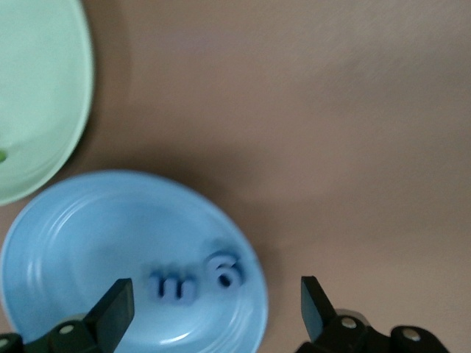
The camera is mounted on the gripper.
- State whether the blue plate near (x=104, y=227) appears left or right of the gripper.
- left
- Does pointing the jaws straight at the blue plate near (x=104, y=227) require an upward or a downward shift in the gripper camera image?
- up
- If we only count the gripper's forward direction, how far is the blue plate near (x=104, y=227) from the fingertips (cm)?
- 5.9cm
